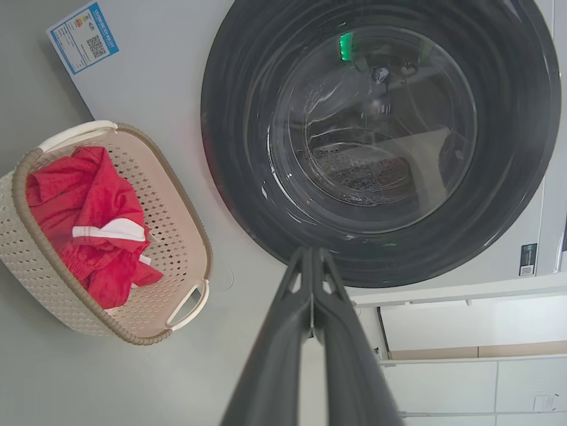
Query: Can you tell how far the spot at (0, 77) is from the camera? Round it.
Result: Approx. 43 cm
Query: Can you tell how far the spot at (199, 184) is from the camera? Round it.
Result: Approx. 48 cm
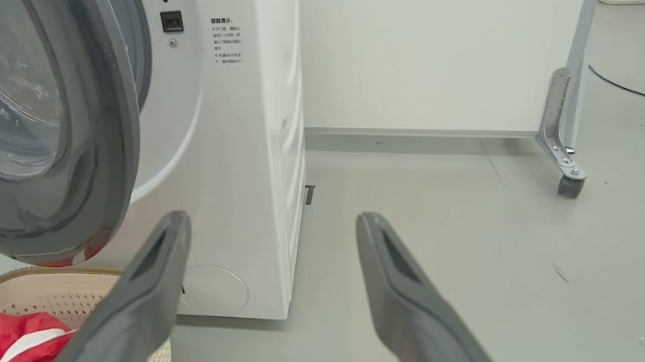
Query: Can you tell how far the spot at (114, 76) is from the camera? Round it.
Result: Approx. 28 cm
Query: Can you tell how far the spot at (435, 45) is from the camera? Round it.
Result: Approx. 96 cm
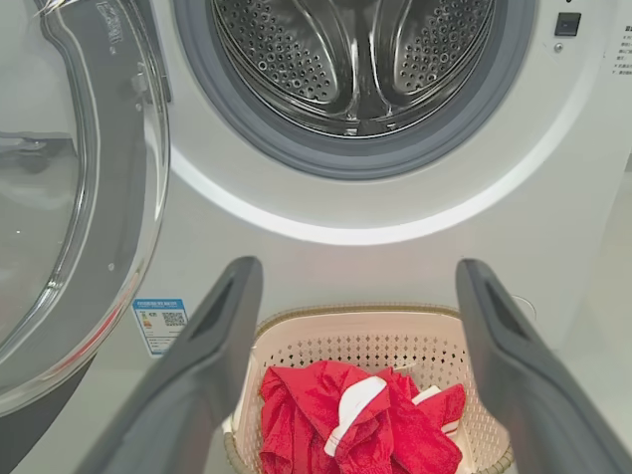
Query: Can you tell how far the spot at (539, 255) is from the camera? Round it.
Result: Approx. 54 cm
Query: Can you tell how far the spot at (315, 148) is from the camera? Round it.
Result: Approx. 51 cm
